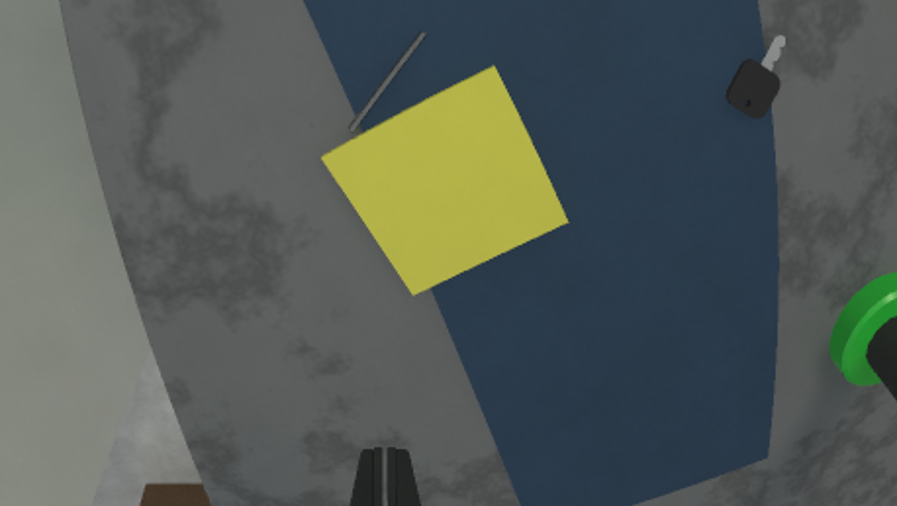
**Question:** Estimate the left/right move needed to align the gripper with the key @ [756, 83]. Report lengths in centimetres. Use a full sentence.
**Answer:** Measured left/right from the fingertips, the key @ [756, 83] sits 19.0 centimetres right.

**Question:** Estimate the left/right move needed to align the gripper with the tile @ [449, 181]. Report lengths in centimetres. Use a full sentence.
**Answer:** Measured left/right from the fingertips, the tile @ [449, 181] sits 3.2 centimetres right.

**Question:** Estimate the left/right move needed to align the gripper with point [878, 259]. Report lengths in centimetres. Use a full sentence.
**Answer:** Measured left/right from the fingertips, point [878, 259] sits 33.2 centimetres right.

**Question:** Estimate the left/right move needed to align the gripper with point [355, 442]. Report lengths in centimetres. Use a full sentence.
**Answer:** Measured left/right from the fingertips, point [355, 442] sits 2.2 centimetres left.

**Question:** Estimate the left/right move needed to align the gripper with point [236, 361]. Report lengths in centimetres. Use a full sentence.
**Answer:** Measured left/right from the fingertips, point [236, 361] sits 9.2 centimetres left.

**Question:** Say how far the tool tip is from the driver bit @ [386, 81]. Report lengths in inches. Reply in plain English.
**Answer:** Straight-line range from the fingertips to the driver bit @ [386, 81]: 8.2 inches.

